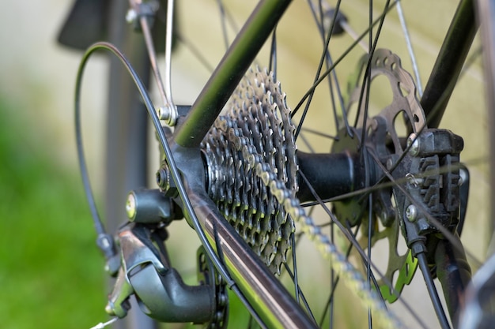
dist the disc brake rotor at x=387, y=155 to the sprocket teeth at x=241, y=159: 9.0cm.
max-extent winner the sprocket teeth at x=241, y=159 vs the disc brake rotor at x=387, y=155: The disc brake rotor.
